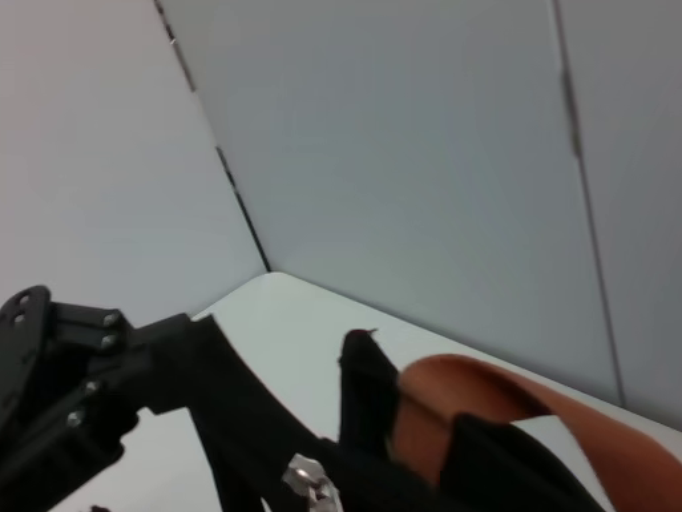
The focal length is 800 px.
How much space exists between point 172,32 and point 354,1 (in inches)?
10.57

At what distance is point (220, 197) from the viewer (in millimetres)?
765

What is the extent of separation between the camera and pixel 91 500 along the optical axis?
57.5cm

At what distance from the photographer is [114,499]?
1.874 ft

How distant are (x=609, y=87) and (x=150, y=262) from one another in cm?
48.2

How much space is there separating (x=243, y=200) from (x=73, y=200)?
0.157 metres

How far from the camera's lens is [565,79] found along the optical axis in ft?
1.256

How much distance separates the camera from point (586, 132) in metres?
0.391

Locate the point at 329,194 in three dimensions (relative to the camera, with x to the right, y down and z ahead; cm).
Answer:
(-0.9, -4.8, 62.8)

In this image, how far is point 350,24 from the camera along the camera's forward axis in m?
0.490

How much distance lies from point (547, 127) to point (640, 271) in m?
0.089

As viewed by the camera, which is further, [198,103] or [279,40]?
[198,103]

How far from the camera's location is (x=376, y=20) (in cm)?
46.9

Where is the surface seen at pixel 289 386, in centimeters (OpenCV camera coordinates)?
(-3.9, 9.8, 60.1)

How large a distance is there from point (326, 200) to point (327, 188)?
0.015 m

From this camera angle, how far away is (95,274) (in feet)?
2.329

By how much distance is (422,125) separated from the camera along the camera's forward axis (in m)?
0.485

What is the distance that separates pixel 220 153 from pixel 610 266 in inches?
16.80

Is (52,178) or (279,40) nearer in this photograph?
(279,40)

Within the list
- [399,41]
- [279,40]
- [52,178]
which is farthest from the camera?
[52,178]

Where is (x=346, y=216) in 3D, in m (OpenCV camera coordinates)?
(0.004, -0.031, 0.624)

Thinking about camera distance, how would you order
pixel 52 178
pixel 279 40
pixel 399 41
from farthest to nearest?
pixel 52 178 → pixel 279 40 → pixel 399 41

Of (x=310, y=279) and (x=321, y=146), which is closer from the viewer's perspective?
(x=321, y=146)
